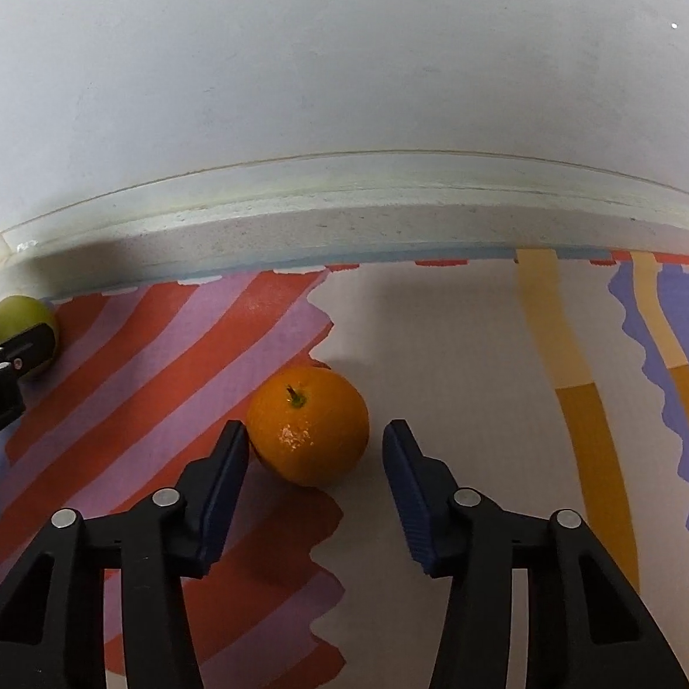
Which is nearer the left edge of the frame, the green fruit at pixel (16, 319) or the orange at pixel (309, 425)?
The green fruit
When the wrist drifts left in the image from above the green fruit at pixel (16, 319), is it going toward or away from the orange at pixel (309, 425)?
Away from
